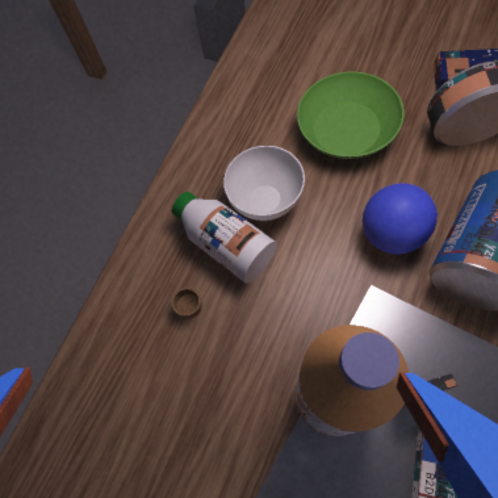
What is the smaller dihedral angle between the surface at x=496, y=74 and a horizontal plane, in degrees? 1
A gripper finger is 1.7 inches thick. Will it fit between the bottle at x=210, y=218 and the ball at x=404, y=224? yes
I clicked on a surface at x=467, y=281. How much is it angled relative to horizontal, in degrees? 90
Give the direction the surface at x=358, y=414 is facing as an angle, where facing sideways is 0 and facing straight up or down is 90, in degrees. 30
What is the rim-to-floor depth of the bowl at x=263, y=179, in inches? 1.5
